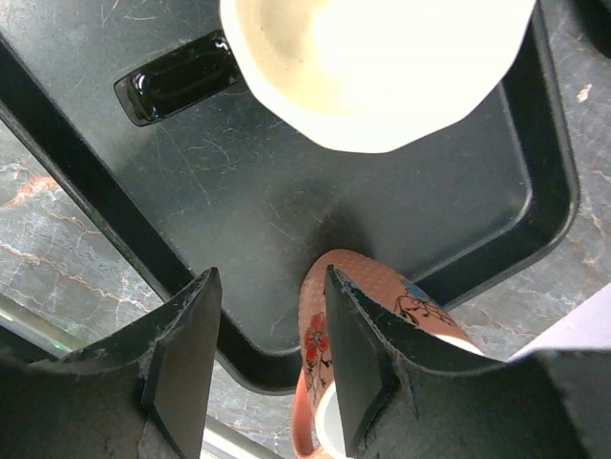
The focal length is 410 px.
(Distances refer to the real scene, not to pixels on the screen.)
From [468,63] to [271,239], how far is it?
0.16 m

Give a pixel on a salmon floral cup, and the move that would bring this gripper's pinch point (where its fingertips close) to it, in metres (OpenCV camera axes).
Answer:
(314,335), offset (0.016, 0.033, 0.049)

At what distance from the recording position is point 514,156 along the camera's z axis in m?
0.26

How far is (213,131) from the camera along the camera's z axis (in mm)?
218

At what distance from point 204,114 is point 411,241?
15.2 centimetres

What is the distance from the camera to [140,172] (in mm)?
218

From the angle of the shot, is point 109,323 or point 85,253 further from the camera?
point 109,323

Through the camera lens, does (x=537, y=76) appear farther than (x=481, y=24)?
Yes

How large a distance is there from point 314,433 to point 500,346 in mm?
178

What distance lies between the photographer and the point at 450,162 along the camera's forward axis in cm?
25.5

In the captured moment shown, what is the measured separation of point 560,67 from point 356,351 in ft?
0.78

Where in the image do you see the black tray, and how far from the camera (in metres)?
[256, 190], 0.236 metres

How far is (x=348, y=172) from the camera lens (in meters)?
0.24

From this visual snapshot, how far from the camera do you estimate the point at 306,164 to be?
236 millimetres

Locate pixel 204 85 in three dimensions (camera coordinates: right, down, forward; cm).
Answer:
(-5.1, -7.2, 20.4)

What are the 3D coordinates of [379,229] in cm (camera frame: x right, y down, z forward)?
(4.6, 0.0, 26.5)

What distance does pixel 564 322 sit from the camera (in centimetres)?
34.1

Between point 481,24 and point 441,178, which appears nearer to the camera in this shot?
point 481,24

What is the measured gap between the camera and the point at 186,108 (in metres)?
0.21
